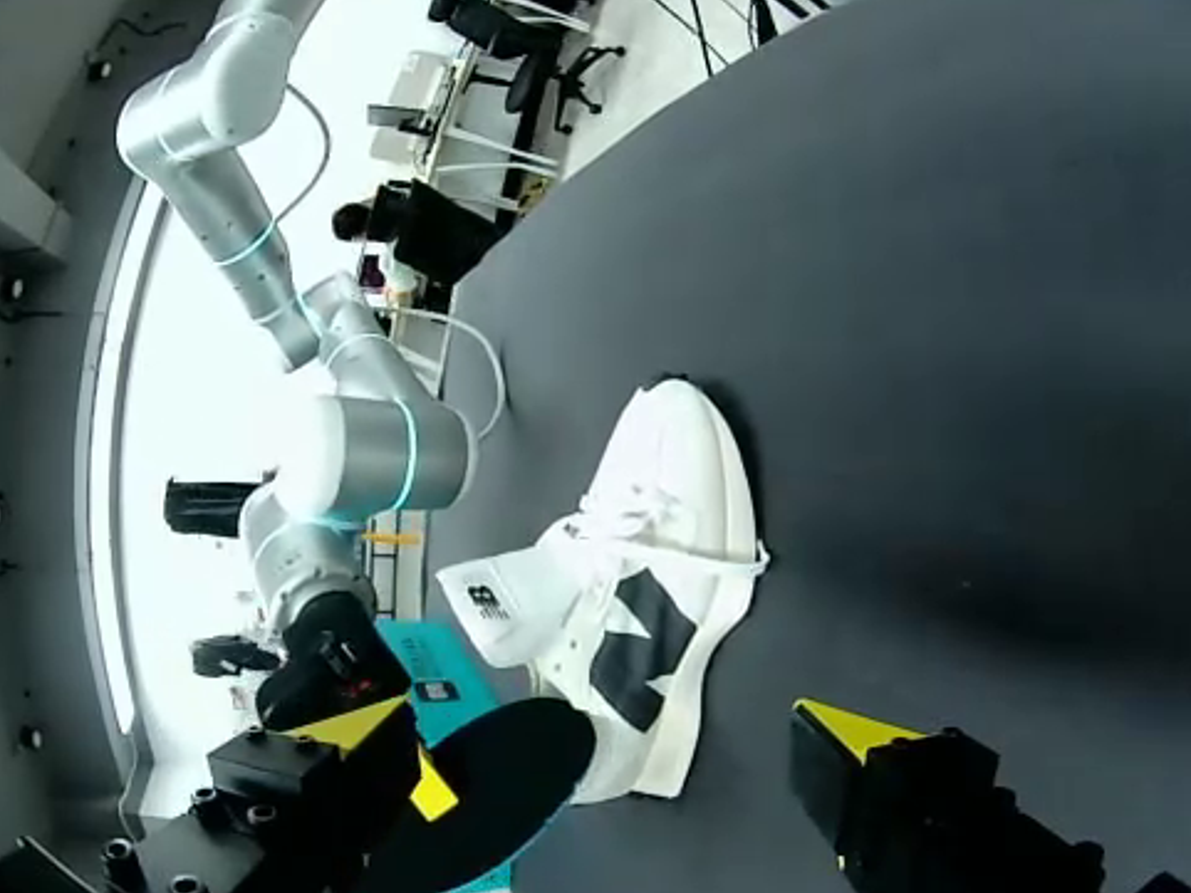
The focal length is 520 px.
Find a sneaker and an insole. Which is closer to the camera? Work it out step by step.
Sneaker: pixel (654, 562), depth ≈ 28.4 cm
Insole: pixel (481, 787), depth ≈ 25.6 cm
Compare the depths: 25.6 < 28.4
Closer: insole
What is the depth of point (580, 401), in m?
0.50
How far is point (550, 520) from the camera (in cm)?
53.7
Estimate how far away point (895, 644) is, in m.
0.21
